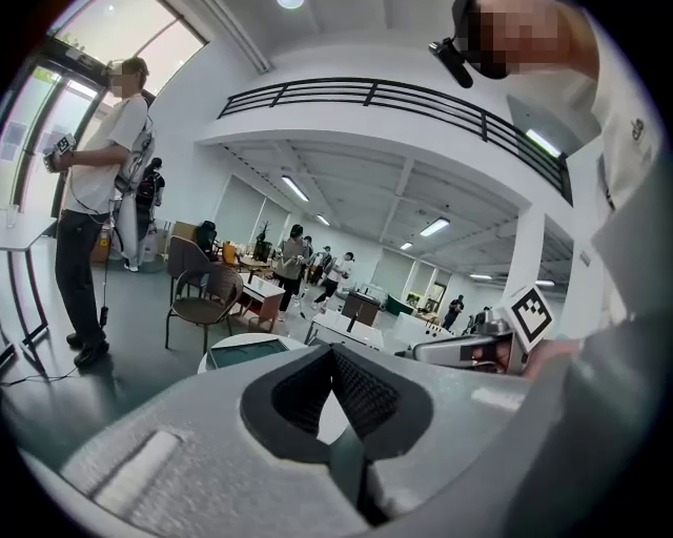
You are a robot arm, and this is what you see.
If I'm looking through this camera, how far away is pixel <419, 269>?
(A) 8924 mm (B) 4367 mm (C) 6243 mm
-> B
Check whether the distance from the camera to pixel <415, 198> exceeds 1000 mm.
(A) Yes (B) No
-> A
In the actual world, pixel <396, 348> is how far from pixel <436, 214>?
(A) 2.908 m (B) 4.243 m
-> A
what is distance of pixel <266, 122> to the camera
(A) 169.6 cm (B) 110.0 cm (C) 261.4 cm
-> A
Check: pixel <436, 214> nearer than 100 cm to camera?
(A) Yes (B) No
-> B
